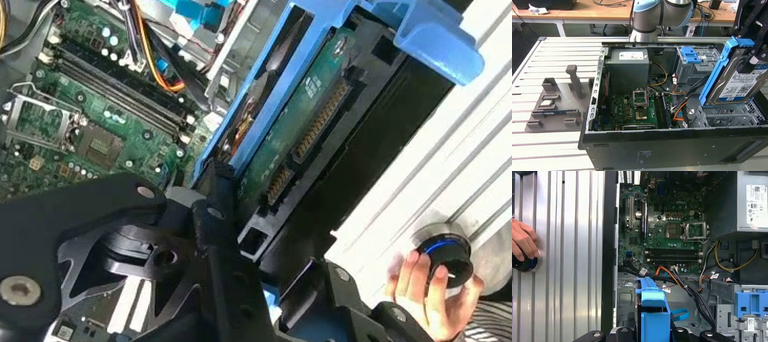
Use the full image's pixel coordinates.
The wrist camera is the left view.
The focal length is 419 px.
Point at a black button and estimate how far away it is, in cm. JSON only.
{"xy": [447, 254], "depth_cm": 46.8}
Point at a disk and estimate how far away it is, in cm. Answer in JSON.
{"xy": [308, 106], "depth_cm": 12.6}
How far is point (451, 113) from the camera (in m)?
0.429
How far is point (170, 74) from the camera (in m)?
0.370
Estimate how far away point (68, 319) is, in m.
0.401
